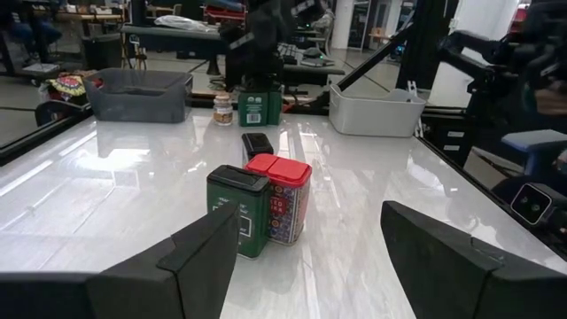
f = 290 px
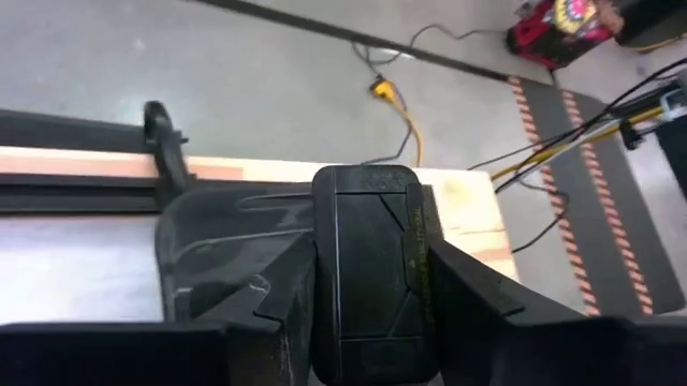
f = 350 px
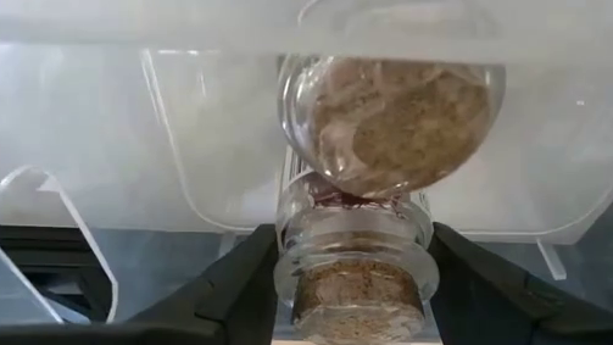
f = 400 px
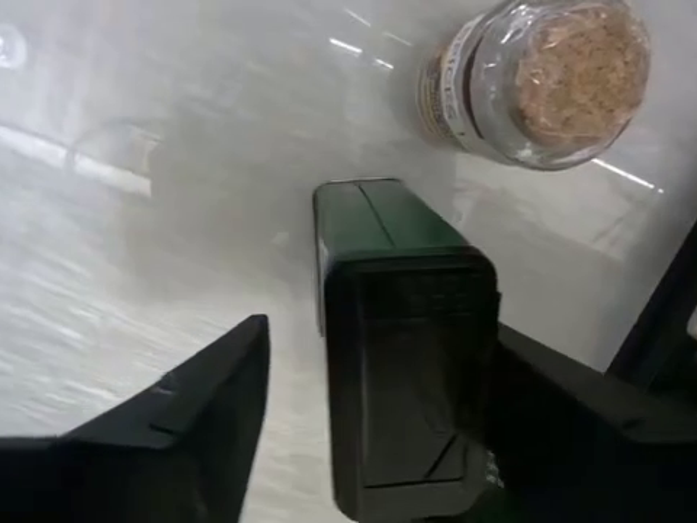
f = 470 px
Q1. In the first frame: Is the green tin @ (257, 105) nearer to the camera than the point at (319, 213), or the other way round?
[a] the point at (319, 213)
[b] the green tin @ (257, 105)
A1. a

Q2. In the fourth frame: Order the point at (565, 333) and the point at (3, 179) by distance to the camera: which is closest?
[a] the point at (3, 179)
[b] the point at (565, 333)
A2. a

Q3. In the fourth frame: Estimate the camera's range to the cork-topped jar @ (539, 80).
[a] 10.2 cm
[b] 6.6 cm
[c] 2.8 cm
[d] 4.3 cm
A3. a

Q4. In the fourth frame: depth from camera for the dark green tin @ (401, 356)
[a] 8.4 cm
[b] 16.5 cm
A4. a

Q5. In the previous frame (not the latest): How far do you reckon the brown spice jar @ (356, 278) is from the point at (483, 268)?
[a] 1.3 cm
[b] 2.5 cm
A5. b

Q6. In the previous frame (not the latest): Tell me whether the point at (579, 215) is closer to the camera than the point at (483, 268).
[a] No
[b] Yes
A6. a

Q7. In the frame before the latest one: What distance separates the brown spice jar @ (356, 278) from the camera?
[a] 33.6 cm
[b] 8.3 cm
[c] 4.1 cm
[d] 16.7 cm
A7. b

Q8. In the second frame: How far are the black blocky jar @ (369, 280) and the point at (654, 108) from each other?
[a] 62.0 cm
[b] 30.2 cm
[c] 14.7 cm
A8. a

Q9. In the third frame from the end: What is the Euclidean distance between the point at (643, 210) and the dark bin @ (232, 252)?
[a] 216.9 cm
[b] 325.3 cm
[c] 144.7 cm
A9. b

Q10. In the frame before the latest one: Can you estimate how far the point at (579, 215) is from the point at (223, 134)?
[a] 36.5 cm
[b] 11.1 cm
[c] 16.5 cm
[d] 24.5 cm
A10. c

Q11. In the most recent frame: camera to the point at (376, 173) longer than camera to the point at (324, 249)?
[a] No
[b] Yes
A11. b

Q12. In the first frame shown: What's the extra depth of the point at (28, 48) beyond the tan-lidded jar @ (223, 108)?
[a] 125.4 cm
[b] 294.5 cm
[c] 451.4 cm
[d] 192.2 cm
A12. b

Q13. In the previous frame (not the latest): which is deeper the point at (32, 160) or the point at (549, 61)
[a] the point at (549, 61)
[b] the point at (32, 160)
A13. b

